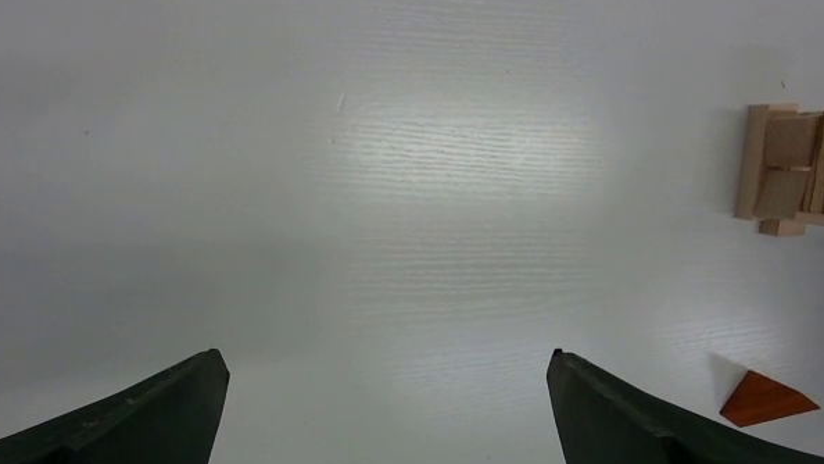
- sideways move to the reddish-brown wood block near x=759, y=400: right: 27.0 centimeters
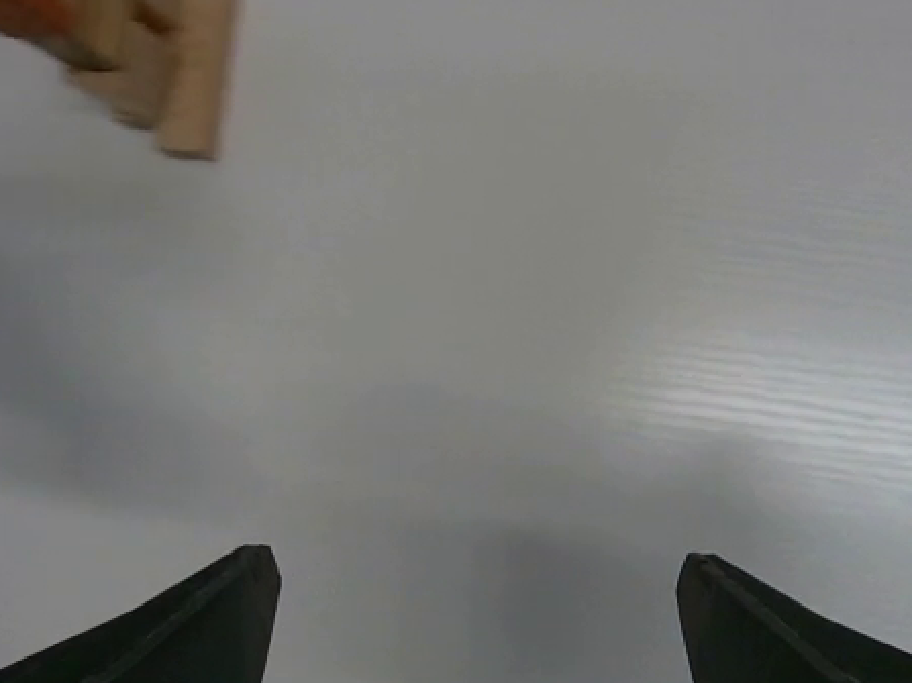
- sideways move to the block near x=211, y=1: left: 11.4 centimeters
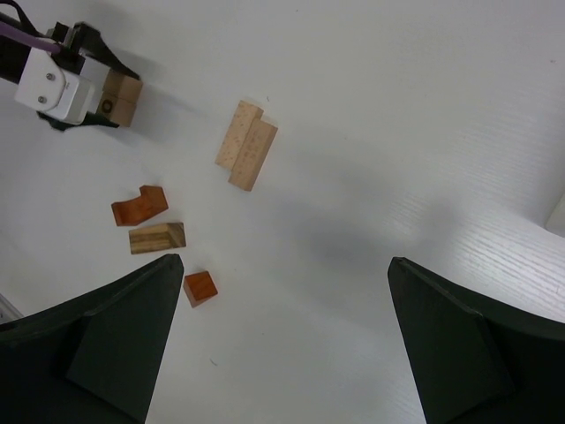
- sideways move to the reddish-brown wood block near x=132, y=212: left: 18.8 centimeters
